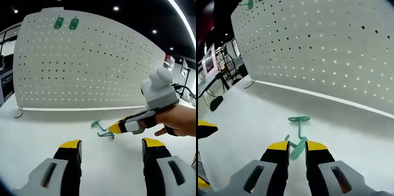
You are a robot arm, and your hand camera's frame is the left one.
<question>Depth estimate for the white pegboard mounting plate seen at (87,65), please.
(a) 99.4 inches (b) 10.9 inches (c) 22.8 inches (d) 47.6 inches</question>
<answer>(b)</answer>
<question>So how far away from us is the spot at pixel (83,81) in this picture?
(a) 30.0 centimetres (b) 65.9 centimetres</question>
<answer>(a)</answer>
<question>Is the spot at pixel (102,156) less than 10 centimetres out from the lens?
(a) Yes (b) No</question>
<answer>(b)</answer>
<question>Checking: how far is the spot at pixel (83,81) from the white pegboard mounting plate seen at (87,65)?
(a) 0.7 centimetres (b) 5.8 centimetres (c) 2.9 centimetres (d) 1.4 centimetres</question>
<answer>(b)</answer>
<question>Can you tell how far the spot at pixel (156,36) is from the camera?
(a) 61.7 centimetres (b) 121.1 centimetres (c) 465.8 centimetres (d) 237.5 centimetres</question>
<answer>(d)</answer>
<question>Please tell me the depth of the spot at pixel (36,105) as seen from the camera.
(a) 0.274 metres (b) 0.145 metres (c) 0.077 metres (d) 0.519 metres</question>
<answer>(a)</answer>
